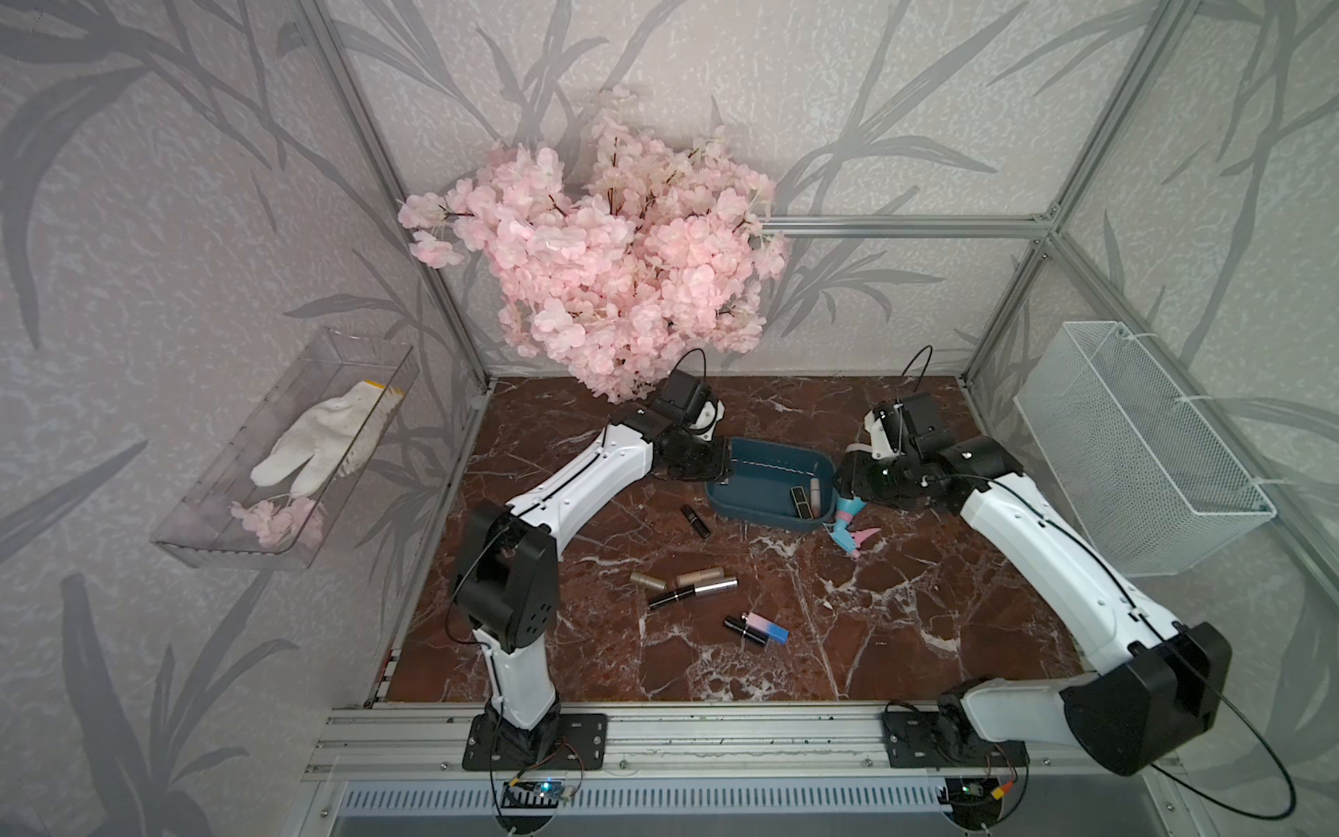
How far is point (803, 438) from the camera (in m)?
1.125
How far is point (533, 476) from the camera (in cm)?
105.4
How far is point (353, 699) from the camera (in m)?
0.826
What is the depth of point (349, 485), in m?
0.659
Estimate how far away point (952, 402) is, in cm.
118.6
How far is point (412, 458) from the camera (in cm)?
99.6
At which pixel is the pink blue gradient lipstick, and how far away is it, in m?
(780, 632), 0.843 m
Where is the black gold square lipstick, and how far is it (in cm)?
(803, 493), 100.2 cm
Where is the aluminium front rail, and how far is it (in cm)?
(642, 743), 76.3 cm
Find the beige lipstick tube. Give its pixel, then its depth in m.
(706, 575), 0.905 m
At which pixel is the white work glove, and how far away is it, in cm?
(332, 437), 69.5 cm
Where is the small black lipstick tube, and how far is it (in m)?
(692, 517), 0.975 m
